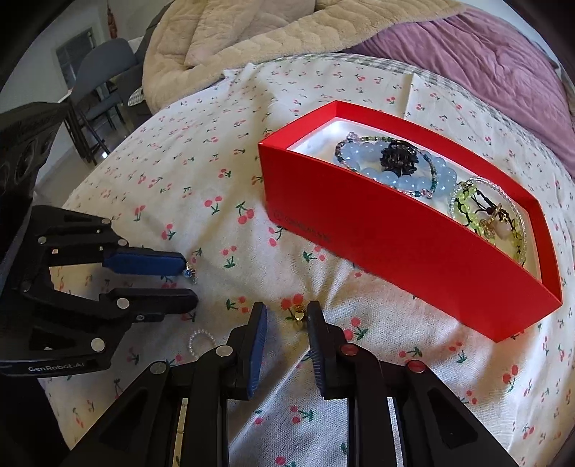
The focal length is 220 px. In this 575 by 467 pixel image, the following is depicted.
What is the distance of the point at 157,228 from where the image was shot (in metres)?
0.15

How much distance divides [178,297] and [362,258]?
101 mm

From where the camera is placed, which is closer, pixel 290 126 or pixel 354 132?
pixel 290 126

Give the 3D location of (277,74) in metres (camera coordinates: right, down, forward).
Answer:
(-0.019, -0.317, 0.299)

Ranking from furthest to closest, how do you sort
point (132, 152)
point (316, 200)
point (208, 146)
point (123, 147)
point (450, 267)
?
1. point (123, 147)
2. point (132, 152)
3. point (208, 146)
4. point (316, 200)
5. point (450, 267)

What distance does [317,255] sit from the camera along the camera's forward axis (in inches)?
5.01

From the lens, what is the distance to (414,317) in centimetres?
10.1

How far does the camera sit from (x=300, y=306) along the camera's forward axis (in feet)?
0.37

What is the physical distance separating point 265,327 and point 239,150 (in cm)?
15.7

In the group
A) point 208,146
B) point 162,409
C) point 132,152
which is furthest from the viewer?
point 132,152

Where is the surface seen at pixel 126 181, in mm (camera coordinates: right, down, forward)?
(-198, -88, 207)

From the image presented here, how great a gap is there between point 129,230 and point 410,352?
219 millimetres

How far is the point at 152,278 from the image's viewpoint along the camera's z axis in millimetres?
129

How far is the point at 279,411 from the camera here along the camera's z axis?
0.09m

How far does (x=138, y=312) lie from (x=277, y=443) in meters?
0.09

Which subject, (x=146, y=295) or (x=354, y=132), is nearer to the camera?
(x=146, y=295)

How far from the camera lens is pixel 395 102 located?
22.3cm

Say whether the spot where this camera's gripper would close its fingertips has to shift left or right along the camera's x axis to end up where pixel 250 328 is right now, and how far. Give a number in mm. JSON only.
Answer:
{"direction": "left", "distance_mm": 18}

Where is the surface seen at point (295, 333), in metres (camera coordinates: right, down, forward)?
(0.003, 0.040, 0.106)

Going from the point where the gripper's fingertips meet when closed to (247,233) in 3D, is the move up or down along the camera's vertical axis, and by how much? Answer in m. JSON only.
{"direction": "up", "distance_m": 0.049}

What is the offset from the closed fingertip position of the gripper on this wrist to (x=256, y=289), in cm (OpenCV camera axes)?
(-1.9, -1.6, -0.8)

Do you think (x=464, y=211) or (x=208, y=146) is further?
(x=208, y=146)

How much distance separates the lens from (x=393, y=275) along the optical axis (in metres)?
0.11

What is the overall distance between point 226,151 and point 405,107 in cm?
23.4

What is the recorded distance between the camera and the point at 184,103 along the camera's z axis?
0.34m

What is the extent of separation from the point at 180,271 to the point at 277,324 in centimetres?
7.0

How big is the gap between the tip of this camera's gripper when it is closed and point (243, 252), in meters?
0.05
